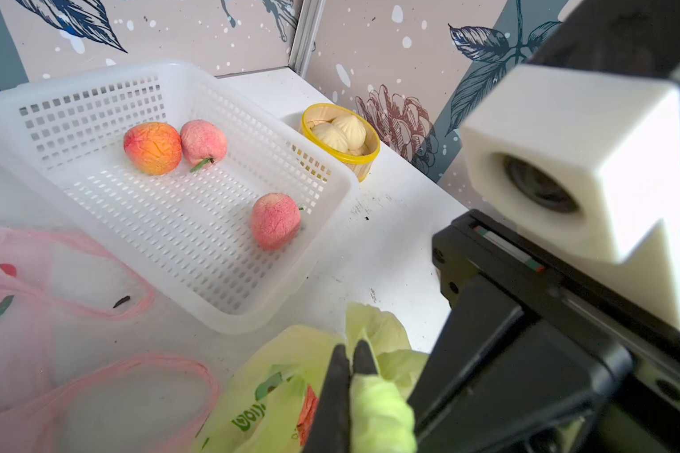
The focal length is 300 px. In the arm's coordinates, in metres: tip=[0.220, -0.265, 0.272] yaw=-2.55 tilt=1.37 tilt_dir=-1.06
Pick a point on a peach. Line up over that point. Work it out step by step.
Peach: pixel (150, 142)
Spot straight below the gripper: below the picture
Error right in the picture ≈ -0.199 m
Error up in the picture ≈ 0.290 m
Picture right, in the arm's axes = (cos(yaw), sin(yaw)) = (cos(-2.55), sin(-2.55)) = (-0.830, -0.558)
Picture up, in the arm's axes = (-sin(yaw), cos(yaw)) = (0.558, -0.830)
Move = error right × picture right + error up × picture up = -0.199 × (-0.830, -0.558) + 0.290 × (0.558, -0.830) = (0.327, -0.130) m
Target = tip + move = (0.220, -0.265) + (0.327, -0.130) = (0.547, -0.395) m
Distance to move = √(0.327² + (-0.130)²) = 0.352 m
Already lined up (within 0.02 m)? 0.352 ≥ 0.02, so no
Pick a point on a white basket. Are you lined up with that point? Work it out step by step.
White basket: pixel (171, 223)
Spot straight below the gripper: below the picture
Error right in the picture ≈ -0.146 m
Error up in the picture ≈ 0.227 m
Picture right, in the arm's axes = (cos(yaw), sin(yaw)) = (cos(-2.55), sin(-2.55)) = (-0.830, -0.558)
Picture up, in the arm's axes = (-sin(yaw), cos(yaw)) = (0.558, -0.830)
Move = error right × picture right + error up × picture up = -0.146 × (-0.830, -0.558) + 0.227 × (0.558, -0.830) = (0.248, -0.107) m
Target = tip + move = (0.220, -0.265) + (0.248, -0.107) = (0.468, -0.372) m
Distance to move = √(0.248² + (-0.107)²) = 0.270 m
Lined up (within 0.02 m)? 0.270 ≥ 0.02, so no
